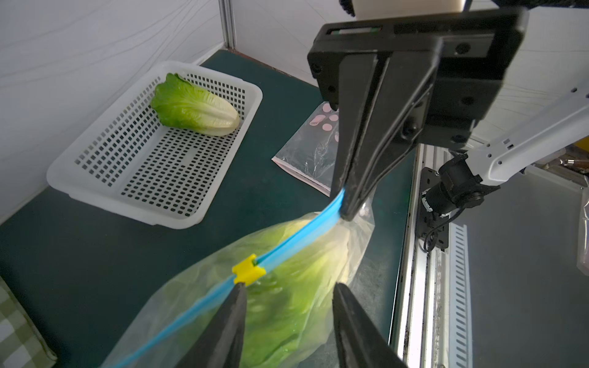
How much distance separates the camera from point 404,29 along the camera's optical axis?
11.2cm

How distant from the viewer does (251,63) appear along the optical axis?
0.706 meters

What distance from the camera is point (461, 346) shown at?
1.219ft

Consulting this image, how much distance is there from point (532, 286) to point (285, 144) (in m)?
0.617

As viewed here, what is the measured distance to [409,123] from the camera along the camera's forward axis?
0.124 meters

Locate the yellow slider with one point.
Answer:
[249, 273]

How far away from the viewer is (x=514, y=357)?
374 millimetres

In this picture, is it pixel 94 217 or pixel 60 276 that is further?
pixel 94 217

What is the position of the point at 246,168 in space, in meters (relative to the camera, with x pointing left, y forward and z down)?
(0.107, 0.499, -0.021)

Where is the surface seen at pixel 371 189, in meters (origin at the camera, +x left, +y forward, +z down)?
(-0.047, 0.122, 0.006)

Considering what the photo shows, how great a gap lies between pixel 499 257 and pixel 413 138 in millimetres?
552

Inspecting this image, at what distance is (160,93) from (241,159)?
21.2cm

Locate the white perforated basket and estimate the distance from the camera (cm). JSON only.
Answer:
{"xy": [152, 216], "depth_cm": 31.5}

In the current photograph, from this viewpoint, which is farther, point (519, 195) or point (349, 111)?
point (519, 195)

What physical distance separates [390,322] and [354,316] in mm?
402

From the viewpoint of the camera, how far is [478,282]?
17.05 inches

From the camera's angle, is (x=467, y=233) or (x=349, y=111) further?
(x=467, y=233)

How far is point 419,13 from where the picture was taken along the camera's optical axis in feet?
0.362

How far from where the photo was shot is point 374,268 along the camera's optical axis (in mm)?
424
